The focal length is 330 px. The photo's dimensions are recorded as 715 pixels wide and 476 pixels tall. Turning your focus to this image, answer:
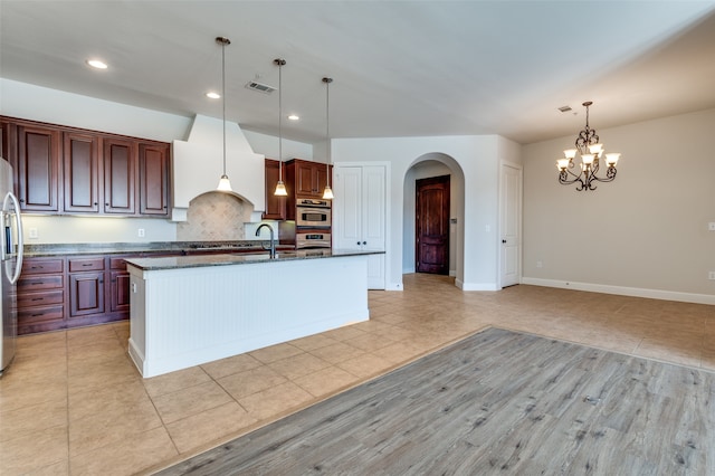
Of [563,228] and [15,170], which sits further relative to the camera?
[563,228]

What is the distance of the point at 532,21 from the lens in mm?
2762

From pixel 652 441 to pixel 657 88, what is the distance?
432 cm

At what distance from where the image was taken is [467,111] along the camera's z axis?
16.0ft

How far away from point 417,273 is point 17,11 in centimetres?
784

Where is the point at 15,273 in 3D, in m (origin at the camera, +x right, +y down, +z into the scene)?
(-2.97, 0.30, 2.88)

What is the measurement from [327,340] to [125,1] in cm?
334

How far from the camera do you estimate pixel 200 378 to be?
2609 millimetres

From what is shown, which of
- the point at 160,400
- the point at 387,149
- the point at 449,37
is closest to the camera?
the point at 160,400

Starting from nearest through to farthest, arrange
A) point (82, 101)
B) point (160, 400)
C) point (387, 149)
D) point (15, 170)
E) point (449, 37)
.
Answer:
point (160, 400)
point (449, 37)
point (15, 170)
point (82, 101)
point (387, 149)

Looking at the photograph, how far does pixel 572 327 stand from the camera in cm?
389

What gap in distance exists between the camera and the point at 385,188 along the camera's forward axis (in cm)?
619

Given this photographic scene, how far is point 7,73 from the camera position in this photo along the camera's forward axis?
367cm

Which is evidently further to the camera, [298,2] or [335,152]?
[335,152]

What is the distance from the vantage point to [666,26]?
2828mm

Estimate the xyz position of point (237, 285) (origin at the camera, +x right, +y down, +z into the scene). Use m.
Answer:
(-1.12, 0.44, 3.10)

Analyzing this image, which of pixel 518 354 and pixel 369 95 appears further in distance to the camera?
pixel 369 95

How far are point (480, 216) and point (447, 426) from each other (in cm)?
487

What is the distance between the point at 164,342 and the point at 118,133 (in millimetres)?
3361

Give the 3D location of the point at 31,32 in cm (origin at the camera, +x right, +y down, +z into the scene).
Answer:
(-285, -180, 292)

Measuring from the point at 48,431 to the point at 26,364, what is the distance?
143cm

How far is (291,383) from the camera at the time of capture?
8.25ft

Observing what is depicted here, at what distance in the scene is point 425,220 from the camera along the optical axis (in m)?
8.65
